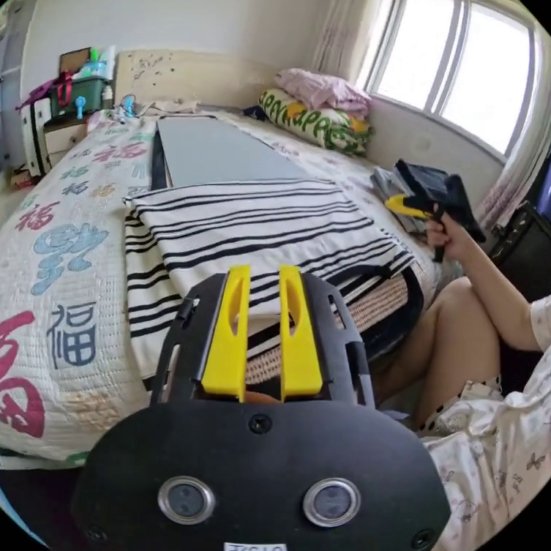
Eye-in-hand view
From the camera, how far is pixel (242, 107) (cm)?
Roughly 176.6 centimeters.

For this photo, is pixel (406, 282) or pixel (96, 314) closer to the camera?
Pixel (96, 314) is in front.

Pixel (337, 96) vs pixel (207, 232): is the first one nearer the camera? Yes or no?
No.

